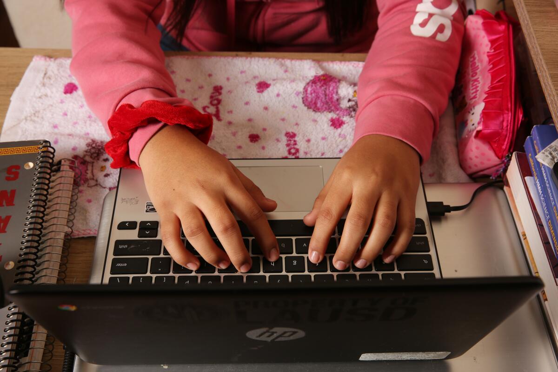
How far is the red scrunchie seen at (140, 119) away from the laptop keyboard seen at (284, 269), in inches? Around 6.7in.
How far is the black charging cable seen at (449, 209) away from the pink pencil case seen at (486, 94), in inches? Around 4.6in.
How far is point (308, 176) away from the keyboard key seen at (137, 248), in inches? Around 6.1in.
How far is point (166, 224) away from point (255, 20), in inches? Around 13.1in.
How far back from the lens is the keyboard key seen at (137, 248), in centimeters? Around 40.8cm.
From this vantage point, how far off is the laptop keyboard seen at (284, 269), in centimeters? Depth: 39.8cm.
